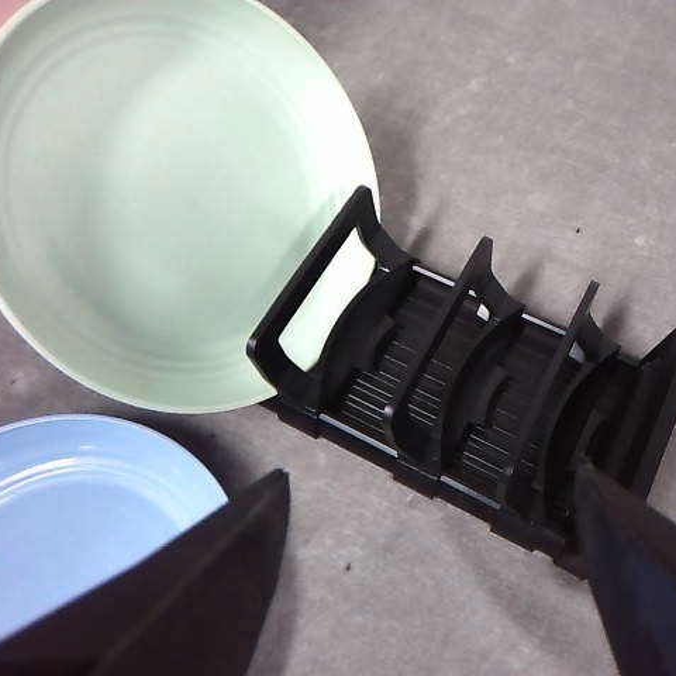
Input: Is the blue plate at (x=75, y=496) on the right-hand or left-hand side of the black dish rack at (x=479, y=400) in this picture? Format: JSON
Output: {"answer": "left"}
Input: Which way in the image should the gripper move, vertically, to back off from the blue plate at (x=75, y=496)? Reply with up or down. Format: JSON
Output: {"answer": "up"}
